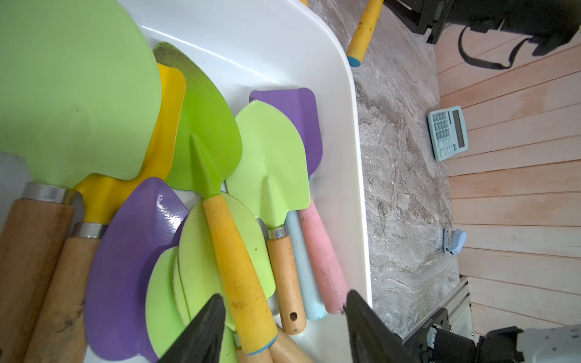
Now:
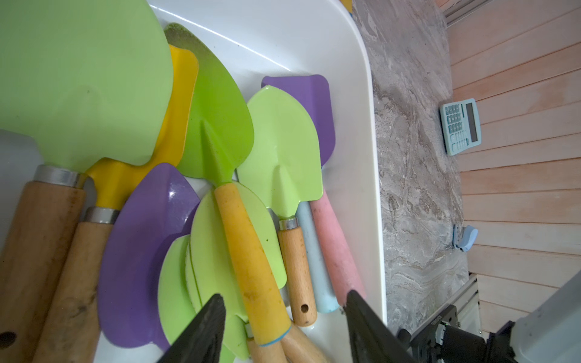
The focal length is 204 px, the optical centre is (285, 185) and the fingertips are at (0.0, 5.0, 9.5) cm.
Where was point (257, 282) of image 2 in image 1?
[244, 292]
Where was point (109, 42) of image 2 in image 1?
[98, 62]
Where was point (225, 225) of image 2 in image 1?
[213, 236]
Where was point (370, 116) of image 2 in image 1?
[354, 126]
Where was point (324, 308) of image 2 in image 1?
[313, 315]
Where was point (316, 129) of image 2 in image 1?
[303, 140]
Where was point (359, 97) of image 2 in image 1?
[343, 108]
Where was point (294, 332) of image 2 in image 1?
[283, 340]
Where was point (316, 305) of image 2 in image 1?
[305, 313]
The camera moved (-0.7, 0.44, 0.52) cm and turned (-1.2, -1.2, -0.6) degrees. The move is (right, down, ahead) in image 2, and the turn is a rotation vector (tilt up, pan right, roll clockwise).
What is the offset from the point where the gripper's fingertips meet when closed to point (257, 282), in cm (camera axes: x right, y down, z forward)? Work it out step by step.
Same point in image 1: (244, 292)
Lens distortion: small
With the camera's turn undone = (244, 292) rotated by (1.2, 1.2, 0.6) degrees = (248, 286)
Disparity in x = 248 - 257 = -9 px, too small to triangulate
Depth ≈ 13.0 cm
Right of the camera ≈ -1.8 cm
Down from the camera ≈ 5.8 cm
From the fingertips = (right, down, depth) - fingertips = (-1.8, 5.8, 13.0) - (0.0, 5.0, 9.5) = (-1.8, 0.8, 3.5) cm
Would the fingertips close on that exact spot? no
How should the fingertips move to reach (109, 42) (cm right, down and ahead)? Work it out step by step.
Same point in image 1: (98, 62)
Lens distortion: small, but non-square pixels can throw off triangulation
Depth ≈ 11.1 cm
Right of the camera ≈ -9.6 cm
Down from the camera ≈ -7.3 cm
From the fingertips = (right, down, depth) - fingertips = (-9.6, -7.3, 11.1) - (0.0, 5.0, 9.5) = (-9.6, -12.3, 1.6) cm
Would the fingertips close on that exact spot? no
